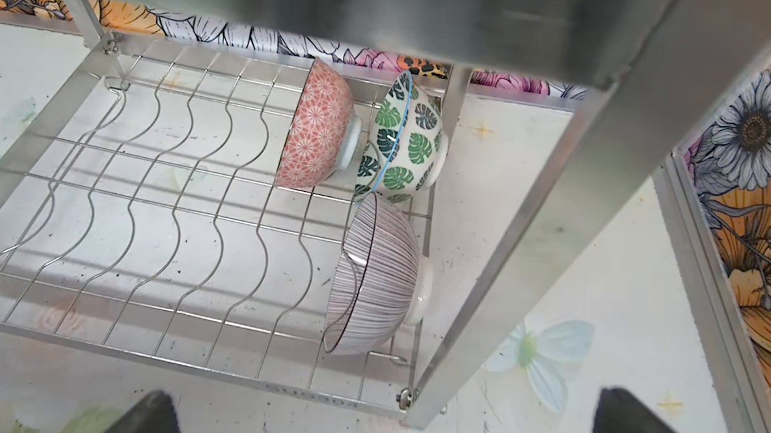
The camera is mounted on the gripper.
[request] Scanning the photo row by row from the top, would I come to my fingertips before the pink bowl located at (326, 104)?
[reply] no
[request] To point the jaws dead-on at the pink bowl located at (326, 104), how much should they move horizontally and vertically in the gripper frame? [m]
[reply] left: 0.04 m, then down: 0.03 m
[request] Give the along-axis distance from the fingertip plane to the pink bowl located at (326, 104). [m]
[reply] 0.28 m
